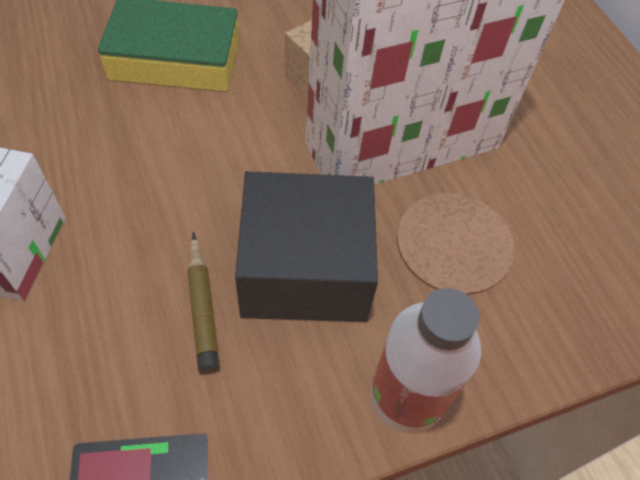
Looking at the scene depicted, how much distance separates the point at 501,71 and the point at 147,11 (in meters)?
0.321

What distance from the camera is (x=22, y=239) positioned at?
1.455 feet

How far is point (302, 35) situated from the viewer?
552mm

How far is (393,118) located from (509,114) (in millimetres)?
116

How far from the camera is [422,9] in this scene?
38.8cm

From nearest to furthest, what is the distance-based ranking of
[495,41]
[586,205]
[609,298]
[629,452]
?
[495,41]
[609,298]
[586,205]
[629,452]

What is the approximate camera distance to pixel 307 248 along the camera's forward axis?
0.425 meters

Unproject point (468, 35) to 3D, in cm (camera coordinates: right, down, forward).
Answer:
(9.8, -13.6, 42.4)

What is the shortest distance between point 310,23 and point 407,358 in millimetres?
335

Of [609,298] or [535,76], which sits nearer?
[609,298]

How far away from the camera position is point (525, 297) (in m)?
0.487

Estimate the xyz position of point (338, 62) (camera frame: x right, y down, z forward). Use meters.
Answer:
(0.012, -0.116, 0.417)

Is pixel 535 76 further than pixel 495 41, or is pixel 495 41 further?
pixel 535 76

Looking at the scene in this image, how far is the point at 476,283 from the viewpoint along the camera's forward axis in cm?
48.6

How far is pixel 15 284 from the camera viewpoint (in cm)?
44.6

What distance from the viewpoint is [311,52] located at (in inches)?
18.29

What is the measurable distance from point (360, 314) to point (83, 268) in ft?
0.690
